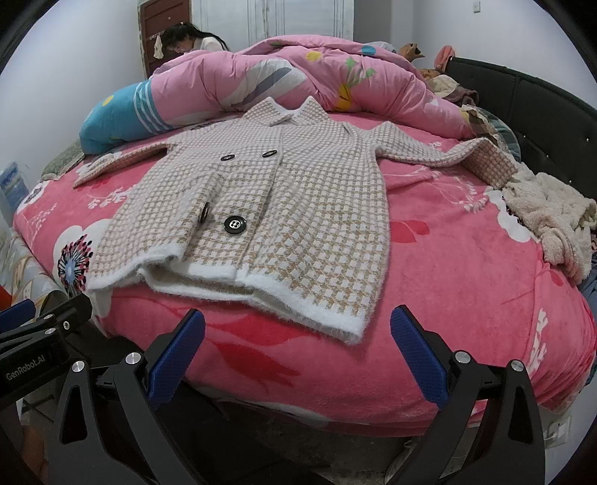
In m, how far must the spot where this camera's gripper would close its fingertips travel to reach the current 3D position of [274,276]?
0.075

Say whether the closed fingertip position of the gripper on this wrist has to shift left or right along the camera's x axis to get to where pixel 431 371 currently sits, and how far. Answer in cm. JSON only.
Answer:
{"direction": "right", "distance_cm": 5.0}

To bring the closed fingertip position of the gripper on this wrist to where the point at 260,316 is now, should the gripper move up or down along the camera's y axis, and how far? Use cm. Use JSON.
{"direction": "down", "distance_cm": 2.7}

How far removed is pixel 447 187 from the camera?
0.348 metres

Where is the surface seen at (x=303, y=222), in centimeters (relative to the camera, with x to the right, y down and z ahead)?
(0.9, -2.7, 26.1)

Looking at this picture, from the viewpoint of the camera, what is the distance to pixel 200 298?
0.209m

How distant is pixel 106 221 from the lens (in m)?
0.300

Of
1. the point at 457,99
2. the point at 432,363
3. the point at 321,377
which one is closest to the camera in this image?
the point at 432,363

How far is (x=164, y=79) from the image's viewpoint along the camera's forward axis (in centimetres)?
51.6

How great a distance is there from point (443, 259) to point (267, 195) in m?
0.246

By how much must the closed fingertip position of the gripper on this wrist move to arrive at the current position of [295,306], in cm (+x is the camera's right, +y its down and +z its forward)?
(-0.1, 1.4, 6.2)

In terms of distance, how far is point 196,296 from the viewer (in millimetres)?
208

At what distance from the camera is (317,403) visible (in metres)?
0.176

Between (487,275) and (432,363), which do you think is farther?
(487,275)

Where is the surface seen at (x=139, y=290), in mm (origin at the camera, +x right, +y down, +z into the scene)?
(-184, 52, 222)

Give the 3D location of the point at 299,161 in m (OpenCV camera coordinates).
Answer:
(0.007, -0.144, 0.370)

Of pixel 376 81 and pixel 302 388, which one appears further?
pixel 376 81

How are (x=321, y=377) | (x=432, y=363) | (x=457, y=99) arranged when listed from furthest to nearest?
1. (x=457, y=99)
2. (x=321, y=377)
3. (x=432, y=363)

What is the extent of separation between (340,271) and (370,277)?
1.19 inches

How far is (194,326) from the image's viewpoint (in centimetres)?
9.7

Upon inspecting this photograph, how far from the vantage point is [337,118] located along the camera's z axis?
0.618 metres

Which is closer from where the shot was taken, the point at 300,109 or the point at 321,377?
the point at 321,377

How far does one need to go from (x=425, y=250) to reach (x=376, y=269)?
90 mm

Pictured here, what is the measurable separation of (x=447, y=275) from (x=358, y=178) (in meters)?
0.194

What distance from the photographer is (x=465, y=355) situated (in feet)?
0.199

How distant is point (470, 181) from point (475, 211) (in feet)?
0.429

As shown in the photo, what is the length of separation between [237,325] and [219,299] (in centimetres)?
3.0
